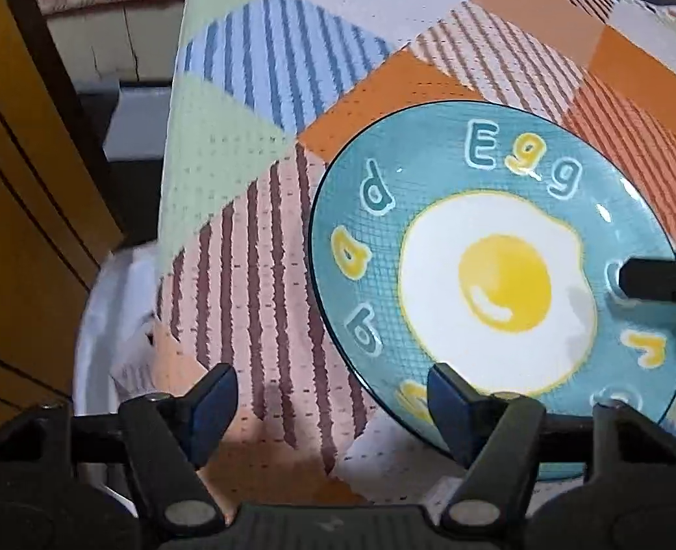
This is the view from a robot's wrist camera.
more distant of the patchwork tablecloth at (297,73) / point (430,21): point (430,21)
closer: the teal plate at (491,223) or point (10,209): the teal plate at (491,223)
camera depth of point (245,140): 253 mm
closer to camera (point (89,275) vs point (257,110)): point (257,110)
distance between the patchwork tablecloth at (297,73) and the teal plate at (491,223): 150 mm
